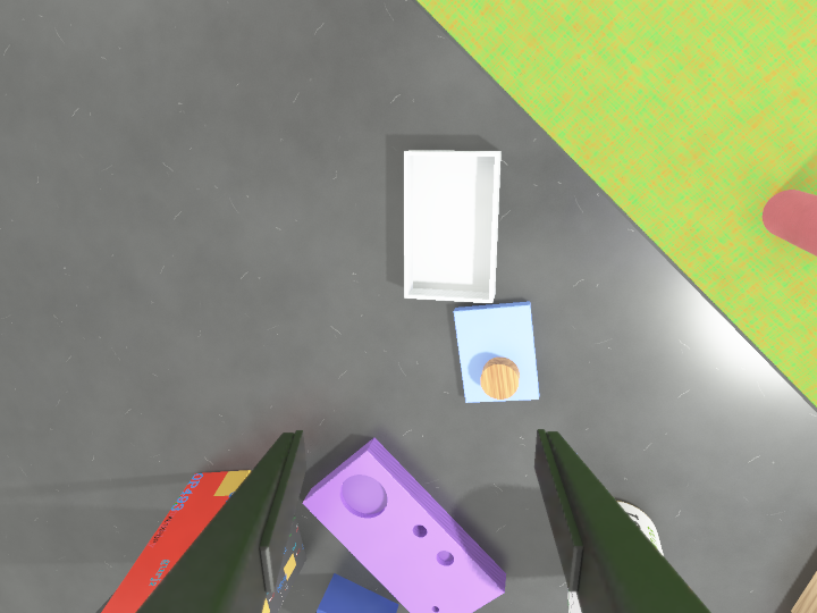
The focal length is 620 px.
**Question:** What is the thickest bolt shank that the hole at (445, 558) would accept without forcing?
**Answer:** About 0.014 meters.

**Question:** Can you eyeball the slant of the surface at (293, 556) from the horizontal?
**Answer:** About 90°.

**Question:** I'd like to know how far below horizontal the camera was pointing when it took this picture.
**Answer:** About 69°.

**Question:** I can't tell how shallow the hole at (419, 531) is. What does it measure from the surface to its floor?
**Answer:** About 0.011 meters.

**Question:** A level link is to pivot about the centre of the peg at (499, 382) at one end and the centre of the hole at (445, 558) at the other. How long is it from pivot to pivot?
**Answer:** About 0.156 meters.

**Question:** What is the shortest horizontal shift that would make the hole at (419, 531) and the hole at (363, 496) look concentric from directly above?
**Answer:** About 0.051 meters.

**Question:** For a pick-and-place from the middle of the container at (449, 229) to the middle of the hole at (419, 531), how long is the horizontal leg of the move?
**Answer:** About 0.234 meters.

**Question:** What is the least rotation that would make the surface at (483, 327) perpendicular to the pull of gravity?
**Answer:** About 0°.

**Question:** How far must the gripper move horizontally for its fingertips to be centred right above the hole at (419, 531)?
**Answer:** About 0.225 meters.

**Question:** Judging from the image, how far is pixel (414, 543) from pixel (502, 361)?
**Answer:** About 0.166 meters.

